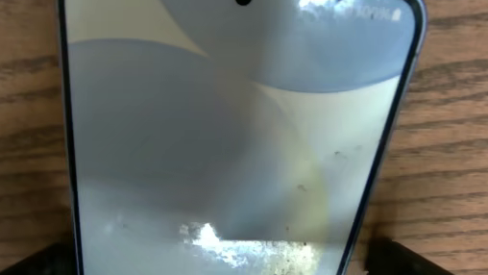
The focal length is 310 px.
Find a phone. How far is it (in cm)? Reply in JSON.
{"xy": [237, 75], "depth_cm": 6.6}
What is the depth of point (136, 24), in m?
0.063
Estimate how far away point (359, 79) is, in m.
0.067
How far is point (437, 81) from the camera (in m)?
0.076
